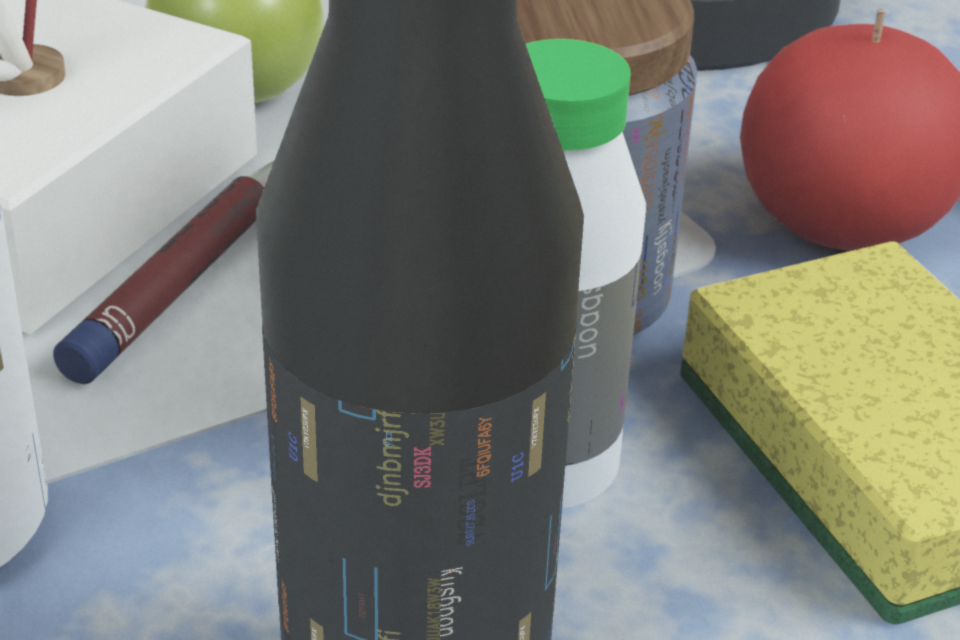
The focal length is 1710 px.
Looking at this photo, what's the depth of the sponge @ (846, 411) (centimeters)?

43.8

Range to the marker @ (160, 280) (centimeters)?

50.5

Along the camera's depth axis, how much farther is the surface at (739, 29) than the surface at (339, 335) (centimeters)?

34.1

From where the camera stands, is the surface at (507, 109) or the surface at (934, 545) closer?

surface at (507, 109)

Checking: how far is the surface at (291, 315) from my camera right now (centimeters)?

30.2

